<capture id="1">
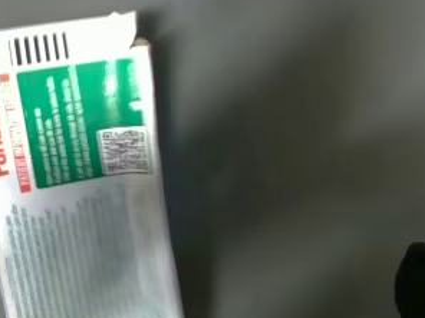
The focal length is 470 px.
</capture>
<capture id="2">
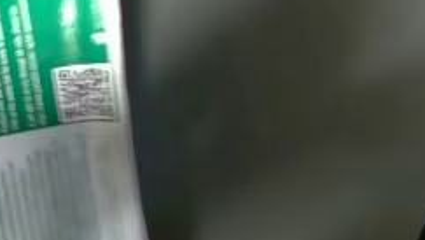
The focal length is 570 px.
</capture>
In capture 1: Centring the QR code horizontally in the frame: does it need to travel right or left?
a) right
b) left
a
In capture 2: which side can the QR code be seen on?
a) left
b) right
a
